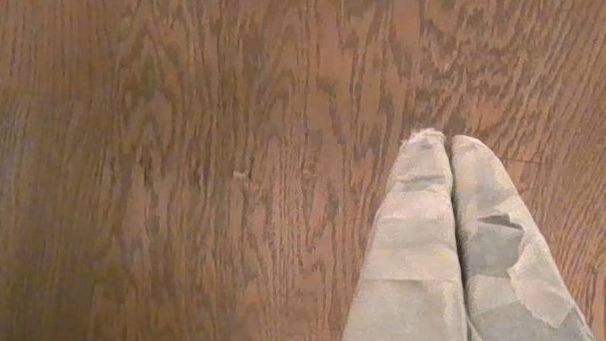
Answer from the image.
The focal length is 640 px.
- sensor-to-surface at (346, 187) distance: 59 centimetres
- the surface at (284, 47) distance from the surface at (391, 79): 10 centimetres
- distance camera to the surface at (224, 135): 61 centimetres
- estimated depth of the surface at (9, 251): 63 centimetres
- estimated depth of the surface at (284, 47): 60 centimetres
- the surface at (9, 251) to the surface at (224, 135) dist: 23 centimetres
- distance camera to the surface at (163, 225): 61 centimetres
